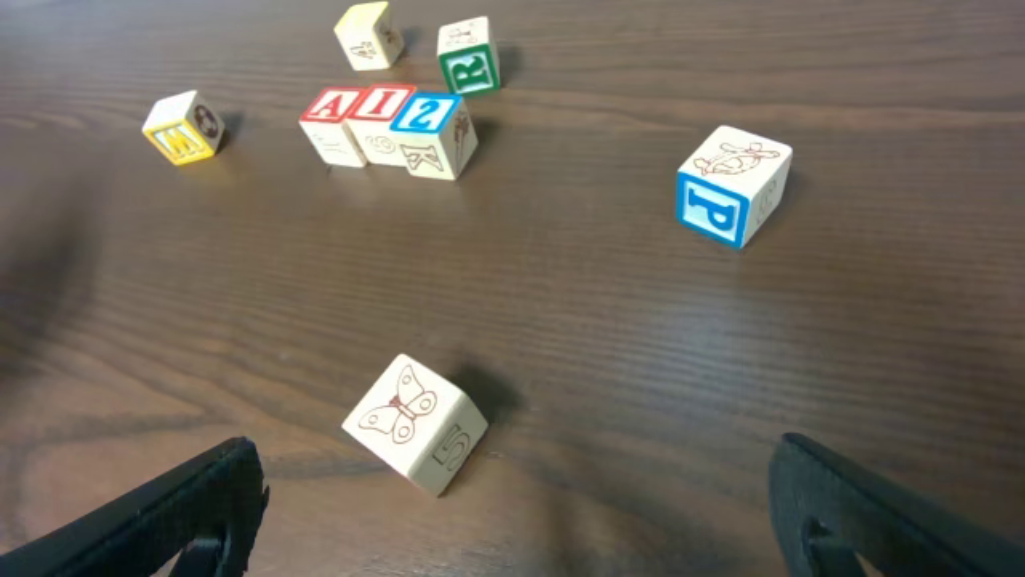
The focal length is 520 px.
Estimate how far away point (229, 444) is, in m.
0.09
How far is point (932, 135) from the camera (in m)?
0.21
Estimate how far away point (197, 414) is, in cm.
21.6
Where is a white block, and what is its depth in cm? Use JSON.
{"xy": [372, 40], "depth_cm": 33.0}
